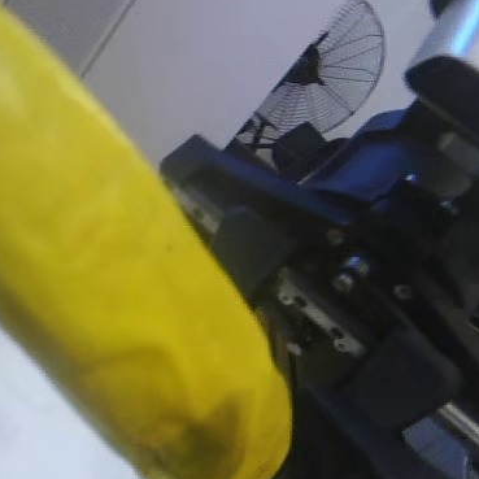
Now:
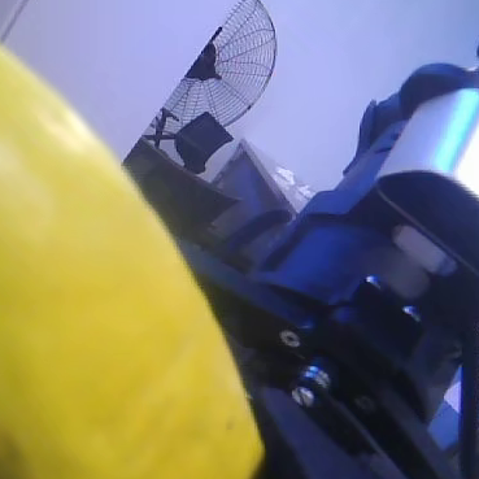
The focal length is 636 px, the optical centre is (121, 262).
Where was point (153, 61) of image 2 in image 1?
[252, 61]
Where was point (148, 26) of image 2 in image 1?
[249, 26]
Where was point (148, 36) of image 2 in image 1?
[248, 36]
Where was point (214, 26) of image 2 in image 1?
[317, 26]
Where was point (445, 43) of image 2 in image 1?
out of view
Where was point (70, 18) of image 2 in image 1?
[172, 18]
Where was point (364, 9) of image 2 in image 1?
out of view
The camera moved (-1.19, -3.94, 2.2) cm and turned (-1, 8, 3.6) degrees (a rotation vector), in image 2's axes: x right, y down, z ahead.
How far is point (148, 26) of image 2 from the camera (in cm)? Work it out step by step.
Same point in image 1: (249, 26)
Lens distortion: small
With the camera's turn undone = (249, 26) rotated by (1, -8, -3.6) degrees = (144, 13)
Parallax in y = 13 - 26 = -13 px
Pixels from centre = 13 - 262 = -249 px
Depth = (focal length * move down - pixels from centre * move ahead) / parallax = (636 * (-3.94) - (-249) * 2.2) / (-13) = (-2505.84 - (-547.8)) / (-13) = -1958.04 / (-13) = 150.6 cm
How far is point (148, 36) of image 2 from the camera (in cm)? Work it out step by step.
Same point in image 1: (248, 36)
Lens distortion: small
With the camera's turn undone = (248, 36) rotated by (1, -8, -3.6) degrees = (144, 23)
Parallax in y = 23 - 36 = -13 px
Pixels from centre = 23 - 262 = -239 px
Depth = (focal length * move down - pixels from centre * move ahead) / parallax = (636 * (-3.94) - (-239) * 2.2) / (-13) = (-2505.84 - (-525.8)) / (-13) = -1980.04 / (-13) = 152.3 cm
